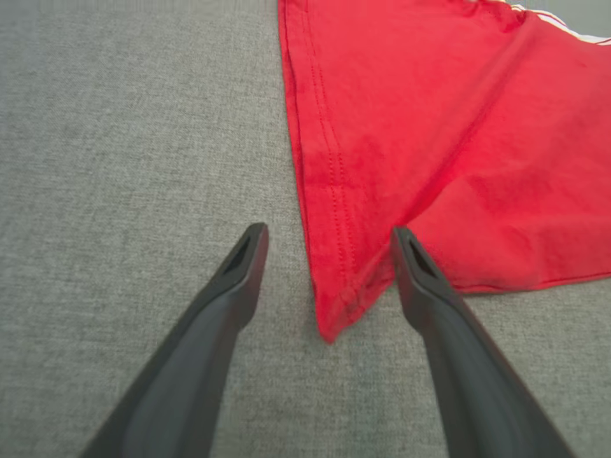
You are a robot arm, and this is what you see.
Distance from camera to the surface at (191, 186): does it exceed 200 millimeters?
No.

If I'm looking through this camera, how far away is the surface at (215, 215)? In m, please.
Approx. 0.127 meters.

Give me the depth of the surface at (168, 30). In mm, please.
Approx. 186 millimeters.

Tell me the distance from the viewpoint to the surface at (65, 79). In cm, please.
Approx. 15.3 centimeters.

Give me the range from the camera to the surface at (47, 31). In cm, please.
Approx. 17.4 centimeters.

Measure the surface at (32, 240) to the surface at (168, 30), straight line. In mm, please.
Approx. 147 millimeters.

